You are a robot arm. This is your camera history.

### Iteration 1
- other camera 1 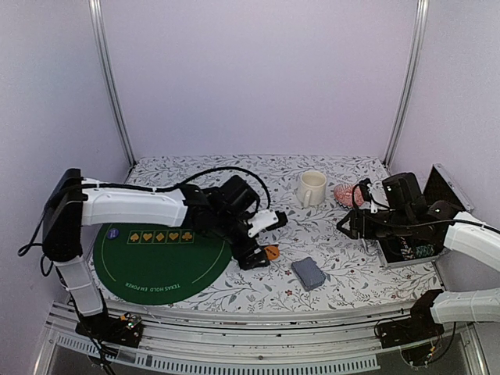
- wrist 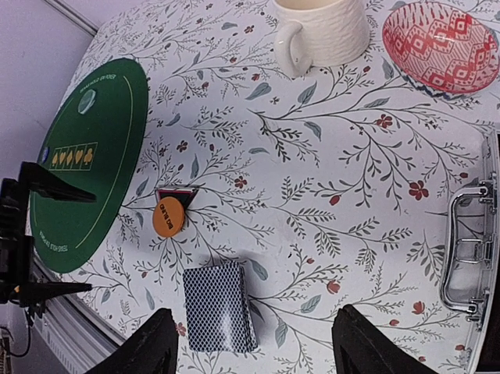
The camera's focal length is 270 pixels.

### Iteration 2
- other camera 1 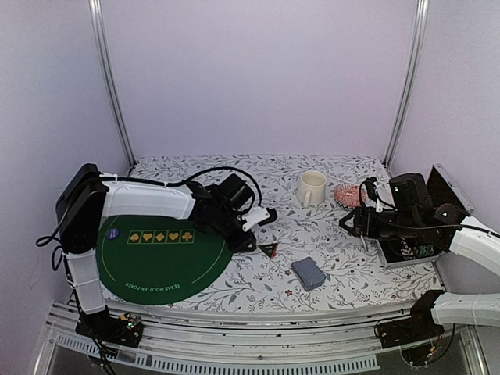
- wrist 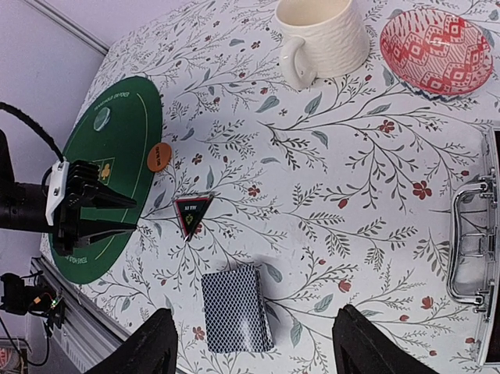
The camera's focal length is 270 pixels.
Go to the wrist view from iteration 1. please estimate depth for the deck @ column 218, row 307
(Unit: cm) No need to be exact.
23
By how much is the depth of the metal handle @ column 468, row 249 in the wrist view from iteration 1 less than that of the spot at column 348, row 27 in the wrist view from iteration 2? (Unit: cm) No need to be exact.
5
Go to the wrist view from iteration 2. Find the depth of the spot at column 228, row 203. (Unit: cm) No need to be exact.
31
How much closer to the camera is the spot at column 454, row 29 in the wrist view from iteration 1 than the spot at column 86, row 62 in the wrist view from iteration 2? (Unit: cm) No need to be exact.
53
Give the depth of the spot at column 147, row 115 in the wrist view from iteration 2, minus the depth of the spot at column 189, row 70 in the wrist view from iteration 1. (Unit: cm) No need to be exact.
8
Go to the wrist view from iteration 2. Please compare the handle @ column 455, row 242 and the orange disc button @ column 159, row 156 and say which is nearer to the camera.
handle
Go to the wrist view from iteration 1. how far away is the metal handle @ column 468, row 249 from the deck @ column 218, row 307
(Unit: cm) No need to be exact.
23
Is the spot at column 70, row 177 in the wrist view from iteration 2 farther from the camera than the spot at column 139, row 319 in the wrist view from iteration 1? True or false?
false
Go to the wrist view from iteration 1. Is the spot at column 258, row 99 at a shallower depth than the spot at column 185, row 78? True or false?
true
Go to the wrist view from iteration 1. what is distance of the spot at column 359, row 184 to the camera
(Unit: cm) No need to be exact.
23
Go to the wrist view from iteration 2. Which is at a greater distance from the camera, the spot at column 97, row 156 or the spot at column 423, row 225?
spot at column 97, row 156
